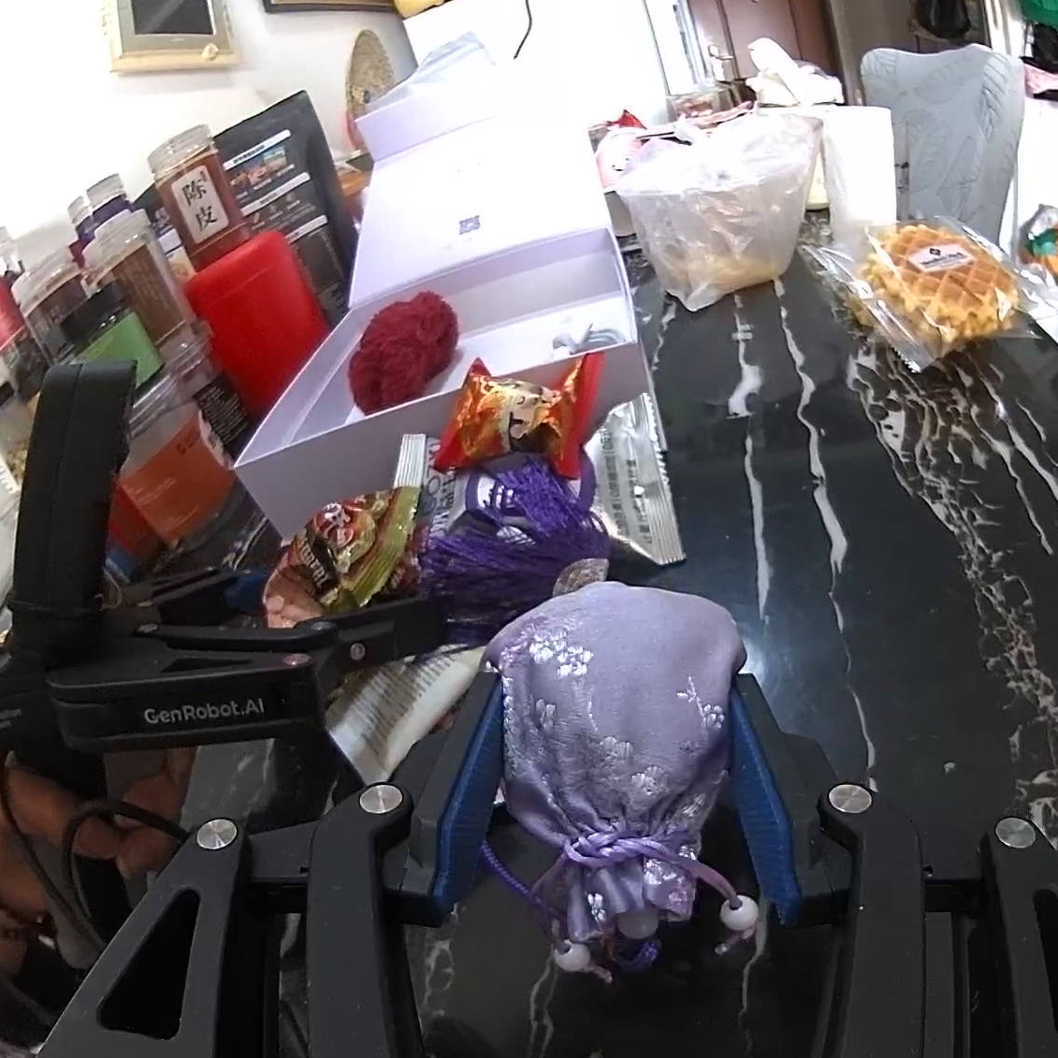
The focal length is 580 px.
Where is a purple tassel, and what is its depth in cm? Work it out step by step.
Pixel: (500, 564)
Endpoints: (428, 595), (588, 500)
Size in pixels = sqrt((588 - 428)^2 + (595 - 500)^2) = 186 px
True size ≈ 6.6 cm
Depth = focal length * true size / size in pixels = 580 * 6.6 / 186 = 20.6 cm
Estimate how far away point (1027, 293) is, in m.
0.24
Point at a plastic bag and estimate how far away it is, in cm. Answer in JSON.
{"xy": [718, 210], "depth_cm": 32.5}
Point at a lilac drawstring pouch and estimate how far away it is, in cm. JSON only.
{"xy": [615, 673], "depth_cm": 10.7}
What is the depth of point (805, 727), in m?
0.16
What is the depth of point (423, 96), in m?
0.43
